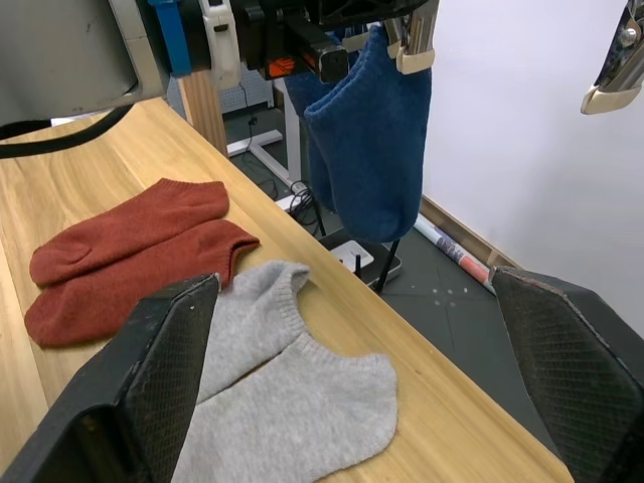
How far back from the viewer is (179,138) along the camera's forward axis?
0.53m

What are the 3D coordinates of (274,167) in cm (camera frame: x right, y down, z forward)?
(-17.6, -26.0, 145.0)

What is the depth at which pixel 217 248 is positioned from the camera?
0.36 m

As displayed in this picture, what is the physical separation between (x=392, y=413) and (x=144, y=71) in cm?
24.0

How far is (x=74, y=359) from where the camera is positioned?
0.29 m

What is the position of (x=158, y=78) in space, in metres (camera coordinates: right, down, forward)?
(-0.068, -0.067, 0.163)

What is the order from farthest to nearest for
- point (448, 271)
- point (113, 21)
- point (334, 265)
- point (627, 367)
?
point (448, 271) → point (334, 265) → point (113, 21) → point (627, 367)

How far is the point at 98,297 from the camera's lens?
1.046 feet

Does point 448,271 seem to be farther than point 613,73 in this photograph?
Yes

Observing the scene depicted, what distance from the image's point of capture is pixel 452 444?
25.0 centimetres

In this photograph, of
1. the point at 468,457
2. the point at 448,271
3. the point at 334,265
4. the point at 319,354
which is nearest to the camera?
the point at 468,457

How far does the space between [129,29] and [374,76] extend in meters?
0.15

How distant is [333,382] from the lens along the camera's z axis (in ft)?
0.90

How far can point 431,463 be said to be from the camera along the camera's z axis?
241 mm

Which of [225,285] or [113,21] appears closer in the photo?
[113,21]

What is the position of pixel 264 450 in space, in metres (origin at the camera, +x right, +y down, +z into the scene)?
(-0.036, 0.130, 0.240)

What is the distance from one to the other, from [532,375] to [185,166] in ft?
1.52

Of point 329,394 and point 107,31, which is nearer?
point 107,31

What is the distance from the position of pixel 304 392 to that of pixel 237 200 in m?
0.23

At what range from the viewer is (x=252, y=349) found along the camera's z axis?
0.29 meters

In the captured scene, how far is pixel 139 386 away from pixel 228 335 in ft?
0.81

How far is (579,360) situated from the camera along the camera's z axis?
0.07 metres

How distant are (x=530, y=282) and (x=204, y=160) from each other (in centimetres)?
45.9
